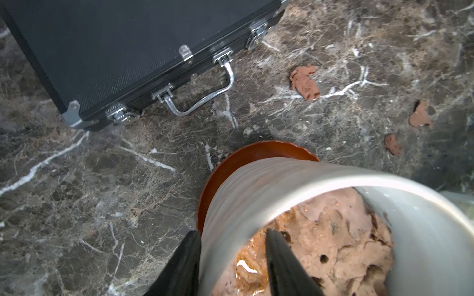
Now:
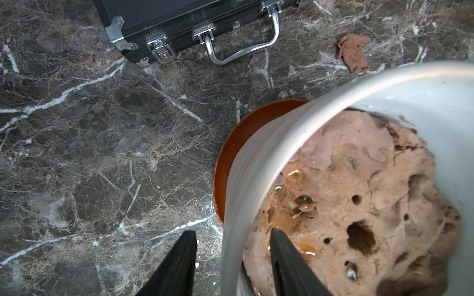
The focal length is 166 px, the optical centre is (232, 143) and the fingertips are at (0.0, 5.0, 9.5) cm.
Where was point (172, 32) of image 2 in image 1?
[132, 99]
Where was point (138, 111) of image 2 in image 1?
[110, 173]
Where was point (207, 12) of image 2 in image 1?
[162, 78]
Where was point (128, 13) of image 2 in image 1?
[83, 96]
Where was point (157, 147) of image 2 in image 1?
[135, 204]
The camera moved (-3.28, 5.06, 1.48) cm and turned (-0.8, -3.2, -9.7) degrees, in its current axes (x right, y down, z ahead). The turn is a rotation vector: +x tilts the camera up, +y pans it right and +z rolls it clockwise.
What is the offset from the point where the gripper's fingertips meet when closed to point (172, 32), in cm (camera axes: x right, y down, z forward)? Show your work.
Match in image 1: (132, 99)
Lens distortion: small, but non-square pixels can throw off triangulation
Depth by eye ≈ 19.2 cm
Right of the camera ≈ -6.9 cm
Down from the camera ≈ -12.0 cm
Offset = (right, down, depth) − fingertips = (-6.9, -12.0, 19.2) − (0.0, 5.0, 9.5) = (-6.9, -17.0, 9.7) cm
Between the fingers? no
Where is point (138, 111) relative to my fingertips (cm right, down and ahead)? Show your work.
Match in image 1: (110, 173)
Lens distortion: small, but non-square pixels can throw off triangulation
Depth by eye ≈ 23.4 cm
Right of the camera ≈ -13.3 cm
Down from the camera ≈ -4.3 cm
Offset = (right, down, depth) − fingertips = (-13.3, -4.3, 23.4) − (0.0, 5.0, 9.5) = (-13.3, -9.3, 13.9) cm
Between the fingers? no
